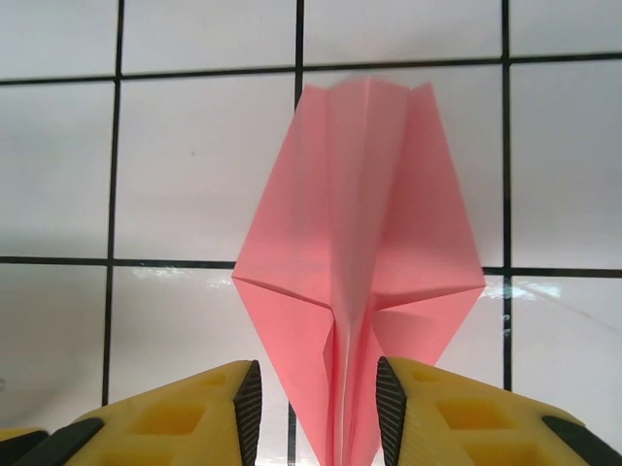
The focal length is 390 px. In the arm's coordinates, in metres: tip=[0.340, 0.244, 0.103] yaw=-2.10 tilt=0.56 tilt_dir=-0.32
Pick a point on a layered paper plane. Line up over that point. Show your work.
Layered paper plane: pixel (357, 271)
Going straight down, the gripper lands at: (342, 326)
Error right in the image ~ 0.007 m
Error up in the image ~ 0.025 m
Image right, in the arm's axes = (cos(yaw), sin(yaw)) = (cos(-2.10), sin(-2.10)) = (-0.505, -0.863)
Image up, in the arm's axes = (-sin(yaw), cos(yaw)) = (0.863, -0.505)
Move = error right * image right + error up * image up = 0.007 * (-0.505, -0.863) + 0.025 * (0.863, -0.505) = (0.018, -0.019) m
New position = tip + move = (0.340, 0.244) + (0.018, -0.019) = (0.358, 0.225) m
Length of the move = sqrt(0.018**2 + (-0.019)**2) = 0.026 m
Already lined up (within 0.02 m)? 0.026 >= 0.02, so no
